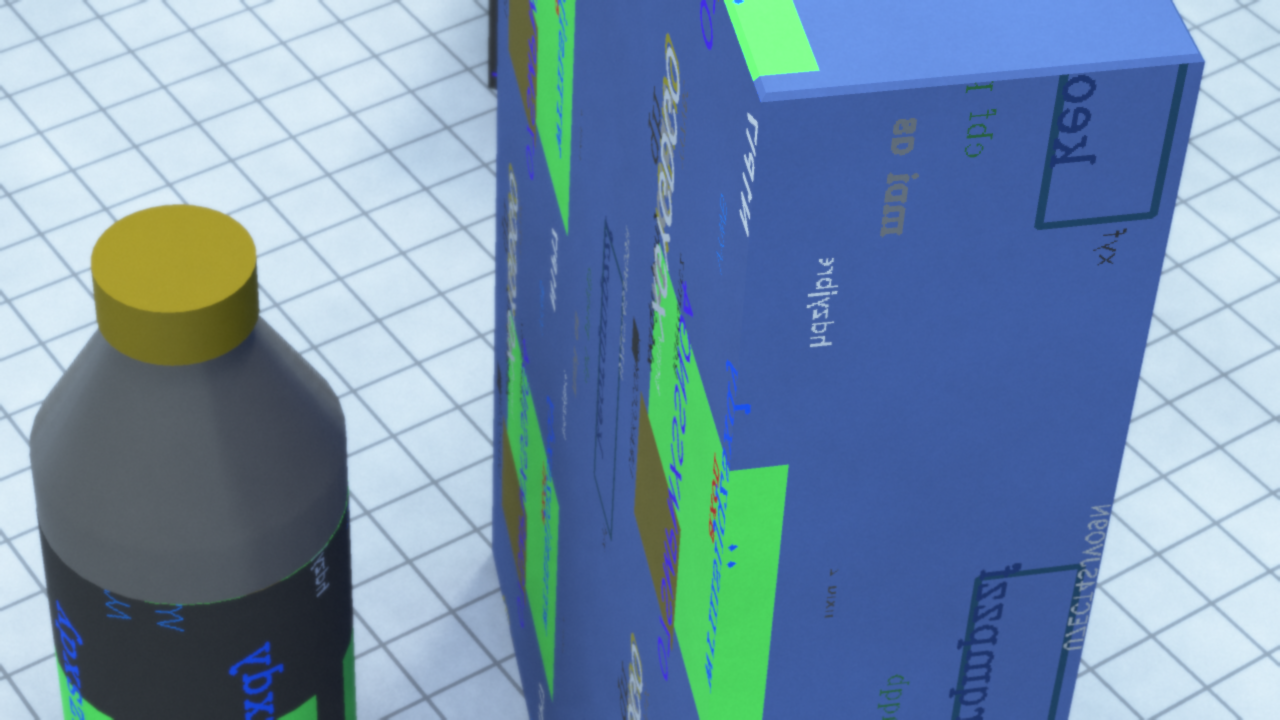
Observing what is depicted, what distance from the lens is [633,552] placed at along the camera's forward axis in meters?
0.513

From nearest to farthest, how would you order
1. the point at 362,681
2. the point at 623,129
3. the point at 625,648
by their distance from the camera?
the point at 623,129
the point at 625,648
the point at 362,681

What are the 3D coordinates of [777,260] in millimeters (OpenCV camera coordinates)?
(18, -13, 400)

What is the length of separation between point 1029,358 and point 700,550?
6.1 cm

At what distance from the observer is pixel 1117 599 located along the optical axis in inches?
27.97

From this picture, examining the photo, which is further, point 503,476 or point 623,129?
point 503,476

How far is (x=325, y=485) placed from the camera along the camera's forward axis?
0.581 m

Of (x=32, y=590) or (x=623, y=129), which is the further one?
(x=32, y=590)

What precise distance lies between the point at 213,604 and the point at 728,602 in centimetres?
16.5

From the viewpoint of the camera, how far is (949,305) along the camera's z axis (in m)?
0.411

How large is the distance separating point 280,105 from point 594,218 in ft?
1.082

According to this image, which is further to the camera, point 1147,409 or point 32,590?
point 1147,409

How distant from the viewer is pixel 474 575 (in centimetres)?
70.8

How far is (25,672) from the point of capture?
2.234ft

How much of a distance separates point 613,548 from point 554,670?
0.324 ft

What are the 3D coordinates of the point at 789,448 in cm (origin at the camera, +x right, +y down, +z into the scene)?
(2.1, 1.2, 42.4)

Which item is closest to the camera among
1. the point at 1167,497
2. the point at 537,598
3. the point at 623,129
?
the point at 623,129

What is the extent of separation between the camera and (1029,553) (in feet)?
1.474

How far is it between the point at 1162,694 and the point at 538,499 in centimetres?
16.0

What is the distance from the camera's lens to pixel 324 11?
2.830 ft

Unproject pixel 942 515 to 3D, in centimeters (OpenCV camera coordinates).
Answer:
(4.3, 2.2, 44.0)

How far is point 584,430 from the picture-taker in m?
0.552

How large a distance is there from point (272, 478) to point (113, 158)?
0.261 meters
